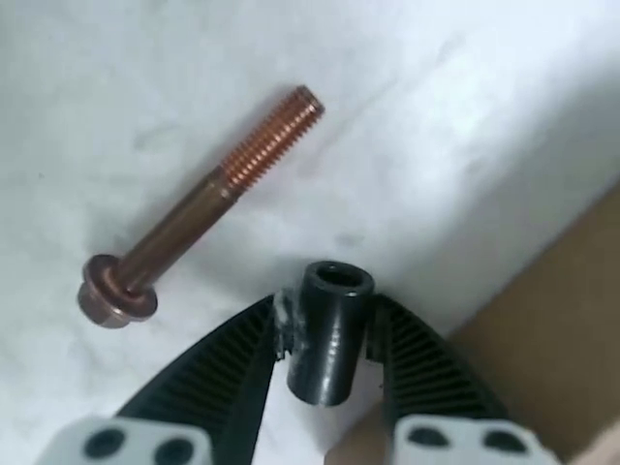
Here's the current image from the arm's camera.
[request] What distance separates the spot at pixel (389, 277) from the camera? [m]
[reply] Roughly 0.114 meters from the viewpoint.
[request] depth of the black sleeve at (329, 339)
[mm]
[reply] It's about 107 millimeters away.
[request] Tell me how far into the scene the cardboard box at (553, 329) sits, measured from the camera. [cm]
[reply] Roughly 9.4 centimeters from the viewpoint.
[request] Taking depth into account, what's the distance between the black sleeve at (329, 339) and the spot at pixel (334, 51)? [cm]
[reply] 6.7 centimeters or so.
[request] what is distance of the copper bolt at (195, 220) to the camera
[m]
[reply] Looks like 0.099 meters.
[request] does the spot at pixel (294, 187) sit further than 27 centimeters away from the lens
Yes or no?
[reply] no
